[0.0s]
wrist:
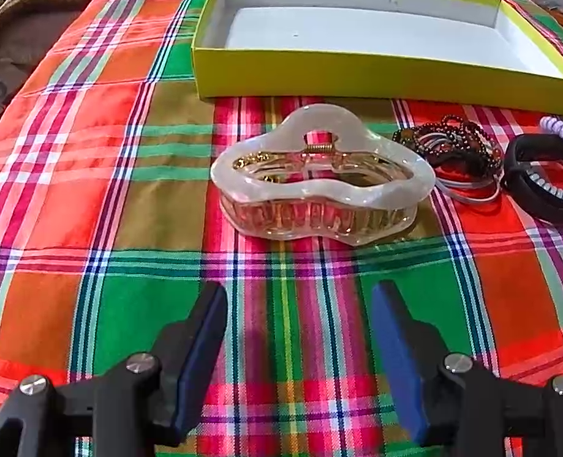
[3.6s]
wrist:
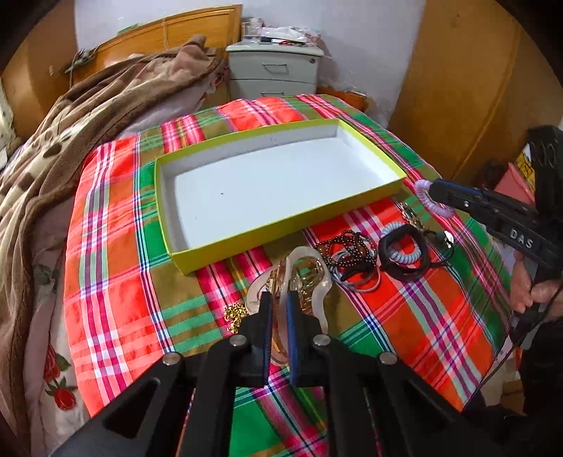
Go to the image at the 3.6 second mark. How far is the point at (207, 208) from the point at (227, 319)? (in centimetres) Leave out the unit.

11.7

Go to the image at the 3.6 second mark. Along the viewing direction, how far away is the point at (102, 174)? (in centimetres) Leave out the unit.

24.1

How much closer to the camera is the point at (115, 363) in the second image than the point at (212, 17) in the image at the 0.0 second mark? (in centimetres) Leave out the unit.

11.9

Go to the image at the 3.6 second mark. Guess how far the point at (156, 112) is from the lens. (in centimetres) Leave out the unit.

43.4

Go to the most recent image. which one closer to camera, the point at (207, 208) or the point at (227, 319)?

point at (227, 319)

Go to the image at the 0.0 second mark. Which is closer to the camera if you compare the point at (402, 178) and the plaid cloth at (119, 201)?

point at (402, 178)

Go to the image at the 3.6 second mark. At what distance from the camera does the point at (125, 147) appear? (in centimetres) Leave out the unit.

28.1

